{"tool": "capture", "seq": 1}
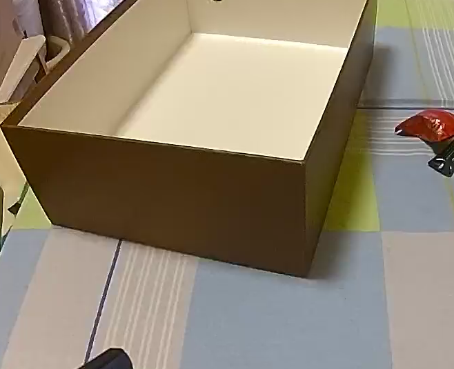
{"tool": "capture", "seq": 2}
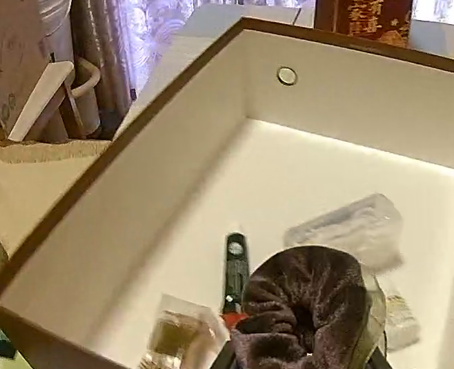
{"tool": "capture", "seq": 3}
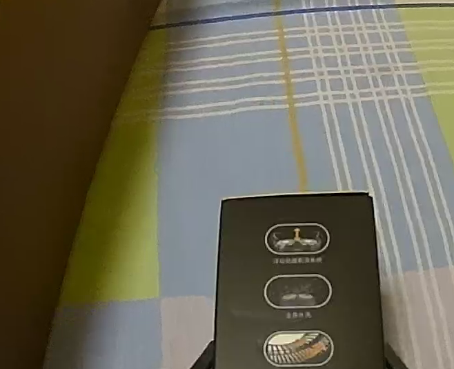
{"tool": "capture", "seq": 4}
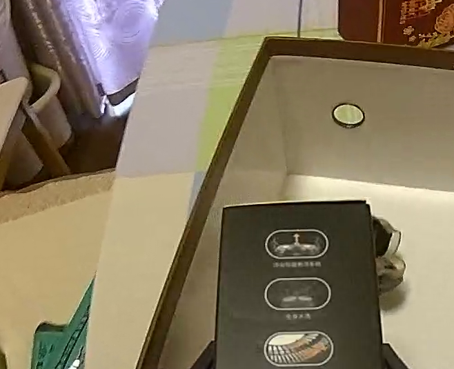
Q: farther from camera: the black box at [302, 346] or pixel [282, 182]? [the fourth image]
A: Pixel [282, 182].
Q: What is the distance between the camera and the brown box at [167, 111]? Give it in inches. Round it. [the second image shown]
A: 15 inches.
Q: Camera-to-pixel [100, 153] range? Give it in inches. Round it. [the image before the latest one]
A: 10 inches.
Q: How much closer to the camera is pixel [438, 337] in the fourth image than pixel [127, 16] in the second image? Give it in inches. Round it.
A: 55 inches.
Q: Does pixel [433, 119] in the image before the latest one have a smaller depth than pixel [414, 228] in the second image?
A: Yes.
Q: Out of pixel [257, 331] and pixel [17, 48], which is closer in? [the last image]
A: Pixel [257, 331].
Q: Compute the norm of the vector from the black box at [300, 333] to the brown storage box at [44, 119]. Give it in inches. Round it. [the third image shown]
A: 5 inches.
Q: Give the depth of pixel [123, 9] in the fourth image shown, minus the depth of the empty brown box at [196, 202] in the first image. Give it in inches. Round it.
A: 43 inches.
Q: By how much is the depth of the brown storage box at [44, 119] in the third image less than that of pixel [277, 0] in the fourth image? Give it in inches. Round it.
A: 13 inches.
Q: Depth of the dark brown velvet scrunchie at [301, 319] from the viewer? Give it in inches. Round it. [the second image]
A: 5 inches.
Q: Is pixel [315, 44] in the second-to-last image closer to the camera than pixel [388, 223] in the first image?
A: Yes.
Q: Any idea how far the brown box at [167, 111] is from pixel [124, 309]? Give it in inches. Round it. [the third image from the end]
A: 6 inches.
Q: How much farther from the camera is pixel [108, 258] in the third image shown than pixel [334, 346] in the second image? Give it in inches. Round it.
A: 5 inches.
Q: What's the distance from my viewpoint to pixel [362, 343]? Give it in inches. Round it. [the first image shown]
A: 13 inches.
